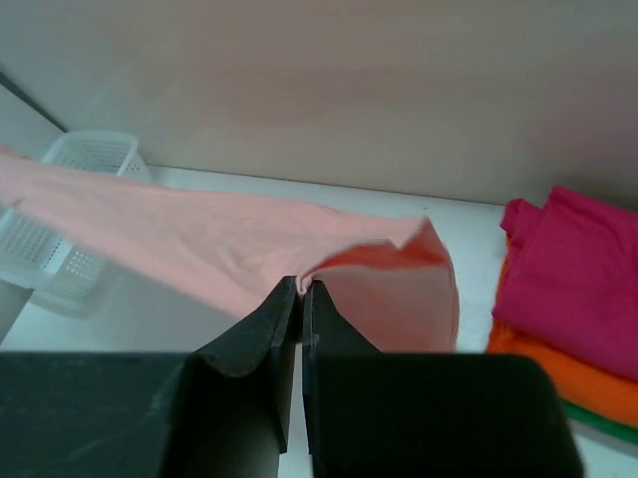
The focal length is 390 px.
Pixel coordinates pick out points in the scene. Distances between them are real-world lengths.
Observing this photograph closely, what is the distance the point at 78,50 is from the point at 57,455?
0.75 m

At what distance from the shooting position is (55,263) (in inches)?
34.12

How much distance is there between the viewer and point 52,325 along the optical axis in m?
0.78

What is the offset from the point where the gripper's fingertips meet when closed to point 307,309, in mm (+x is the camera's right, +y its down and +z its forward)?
(3, 1, -40)

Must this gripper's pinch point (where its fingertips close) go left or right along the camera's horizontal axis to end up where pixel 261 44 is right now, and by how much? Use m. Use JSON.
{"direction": "left", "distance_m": 0.064}

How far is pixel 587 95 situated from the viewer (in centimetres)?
39.1

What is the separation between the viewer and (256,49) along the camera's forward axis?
0.48 meters

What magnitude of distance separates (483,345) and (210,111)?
54.3 centimetres

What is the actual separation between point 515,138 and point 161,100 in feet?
1.79

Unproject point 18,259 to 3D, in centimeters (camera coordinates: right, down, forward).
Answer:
(-65.5, 3.1, 83.9)

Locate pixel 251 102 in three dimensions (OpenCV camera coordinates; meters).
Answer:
(-0.100, -0.212, 0.578)

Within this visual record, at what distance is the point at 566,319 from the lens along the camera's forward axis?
39.4 cm

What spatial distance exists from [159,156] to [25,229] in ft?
1.09

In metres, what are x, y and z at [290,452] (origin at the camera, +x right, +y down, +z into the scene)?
(-0.039, 0.285, 0.531)

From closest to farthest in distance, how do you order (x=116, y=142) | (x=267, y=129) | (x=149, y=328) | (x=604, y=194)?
(x=604, y=194) → (x=267, y=129) → (x=149, y=328) → (x=116, y=142)

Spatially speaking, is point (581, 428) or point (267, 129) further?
point (267, 129)

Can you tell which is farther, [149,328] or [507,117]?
[149,328]

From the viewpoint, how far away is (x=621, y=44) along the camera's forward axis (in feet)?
1.11

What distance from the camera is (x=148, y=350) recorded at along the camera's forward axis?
2.251 feet

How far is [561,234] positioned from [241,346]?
47.7cm

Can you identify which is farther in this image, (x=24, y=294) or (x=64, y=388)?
(x=24, y=294)

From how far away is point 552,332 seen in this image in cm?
39.7

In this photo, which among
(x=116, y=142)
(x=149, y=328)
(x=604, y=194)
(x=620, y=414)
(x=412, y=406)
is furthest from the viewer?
(x=116, y=142)

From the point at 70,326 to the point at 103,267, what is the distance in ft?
0.42

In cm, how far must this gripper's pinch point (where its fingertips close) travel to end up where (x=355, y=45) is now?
37.1

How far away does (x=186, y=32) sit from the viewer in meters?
0.49

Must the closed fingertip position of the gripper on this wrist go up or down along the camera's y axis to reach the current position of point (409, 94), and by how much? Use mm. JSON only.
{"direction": "up", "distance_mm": 198}
